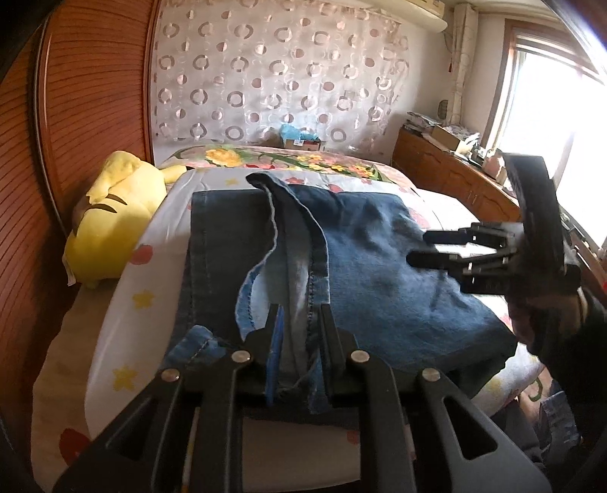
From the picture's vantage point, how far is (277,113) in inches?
69.15

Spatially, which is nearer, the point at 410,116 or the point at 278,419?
the point at 278,419

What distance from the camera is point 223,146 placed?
1.238 meters

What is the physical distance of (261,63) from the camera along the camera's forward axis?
4.643 ft

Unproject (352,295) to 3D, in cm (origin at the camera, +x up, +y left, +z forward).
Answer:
(-3.8, -4.6, 20.2)

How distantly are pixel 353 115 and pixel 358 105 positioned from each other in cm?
12.0

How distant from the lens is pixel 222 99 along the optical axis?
1563 millimetres

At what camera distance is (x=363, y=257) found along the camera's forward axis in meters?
0.239

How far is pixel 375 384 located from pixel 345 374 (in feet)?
0.041

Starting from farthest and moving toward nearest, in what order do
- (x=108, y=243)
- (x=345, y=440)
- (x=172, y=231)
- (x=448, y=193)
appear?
(x=448, y=193)
(x=108, y=243)
(x=172, y=231)
(x=345, y=440)

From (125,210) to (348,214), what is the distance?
1.530ft

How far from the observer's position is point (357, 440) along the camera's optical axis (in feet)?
0.400

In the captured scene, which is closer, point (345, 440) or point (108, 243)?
point (345, 440)

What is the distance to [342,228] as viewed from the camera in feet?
0.843

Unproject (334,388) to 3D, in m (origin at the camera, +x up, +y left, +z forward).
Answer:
(-0.044, -0.011, 0.065)

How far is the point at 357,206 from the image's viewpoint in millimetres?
274

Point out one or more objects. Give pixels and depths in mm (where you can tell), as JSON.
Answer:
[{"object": "yellow plush toy", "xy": [110, 216], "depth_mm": 357}, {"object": "wooden wardrobe", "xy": [76, 113]}, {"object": "wooden dresser", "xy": [455, 178], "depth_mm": 1418}, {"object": "blue box", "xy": [299, 137], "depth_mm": 1822}]

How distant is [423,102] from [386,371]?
2.644 metres
